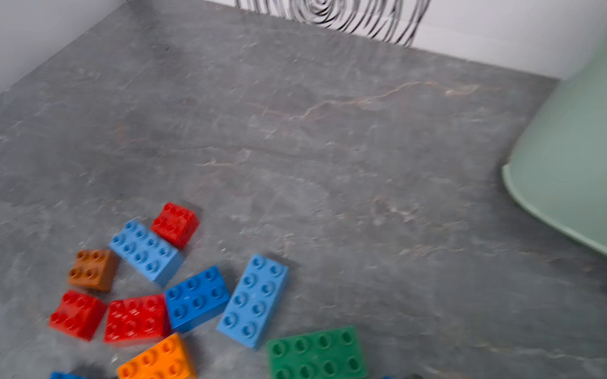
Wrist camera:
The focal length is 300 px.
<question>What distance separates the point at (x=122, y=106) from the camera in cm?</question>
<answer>39.9</answer>
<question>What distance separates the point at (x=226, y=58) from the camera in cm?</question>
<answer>44.7</answer>
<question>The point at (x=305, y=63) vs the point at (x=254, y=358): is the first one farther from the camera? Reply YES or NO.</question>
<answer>YES</answer>
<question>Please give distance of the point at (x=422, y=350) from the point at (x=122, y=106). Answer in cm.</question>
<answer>43.8</answer>
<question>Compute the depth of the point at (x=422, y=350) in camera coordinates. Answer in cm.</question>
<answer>22.2</answer>
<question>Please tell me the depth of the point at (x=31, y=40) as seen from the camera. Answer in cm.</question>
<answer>51.1</answer>
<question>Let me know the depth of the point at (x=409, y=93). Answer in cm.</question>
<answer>38.0</answer>
